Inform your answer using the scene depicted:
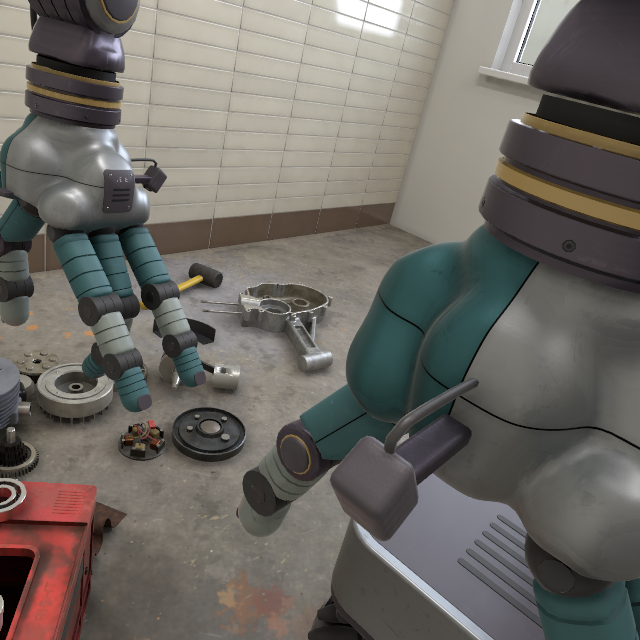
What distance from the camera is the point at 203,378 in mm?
576

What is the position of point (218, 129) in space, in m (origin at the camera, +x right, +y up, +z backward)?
(-0.342, 0.641, -1.872)

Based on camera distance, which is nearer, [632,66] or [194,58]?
[632,66]

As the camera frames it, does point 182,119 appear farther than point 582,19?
Yes

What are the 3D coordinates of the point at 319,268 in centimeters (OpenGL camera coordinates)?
(-0.2, 20.0, -216.4)

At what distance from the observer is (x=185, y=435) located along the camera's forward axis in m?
1.122

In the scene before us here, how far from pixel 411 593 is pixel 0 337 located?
113.2 cm

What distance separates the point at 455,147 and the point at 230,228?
1.212 meters

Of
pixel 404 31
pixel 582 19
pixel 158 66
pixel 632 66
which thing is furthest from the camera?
pixel 404 31

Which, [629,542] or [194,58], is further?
[194,58]

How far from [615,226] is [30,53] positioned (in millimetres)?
1560

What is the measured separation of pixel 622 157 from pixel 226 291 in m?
1.684

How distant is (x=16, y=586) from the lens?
785 millimetres

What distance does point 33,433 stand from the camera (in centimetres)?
106.2

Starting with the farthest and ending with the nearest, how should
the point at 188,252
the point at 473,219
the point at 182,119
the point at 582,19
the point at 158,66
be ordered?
the point at 473,219, the point at 188,252, the point at 182,119, the point at 158,66, the point at 582,19

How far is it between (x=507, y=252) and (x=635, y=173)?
0.153 feet

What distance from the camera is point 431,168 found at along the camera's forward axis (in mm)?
2748

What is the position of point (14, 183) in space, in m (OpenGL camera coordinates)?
(-0.275, 0.123, -0.501)

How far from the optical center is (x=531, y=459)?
18.6 centimetres

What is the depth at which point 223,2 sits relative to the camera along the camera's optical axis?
5.498 ft

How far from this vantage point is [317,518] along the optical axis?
3.383 ft

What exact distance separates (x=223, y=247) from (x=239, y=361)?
806 millimetres

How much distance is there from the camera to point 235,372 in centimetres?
130.3
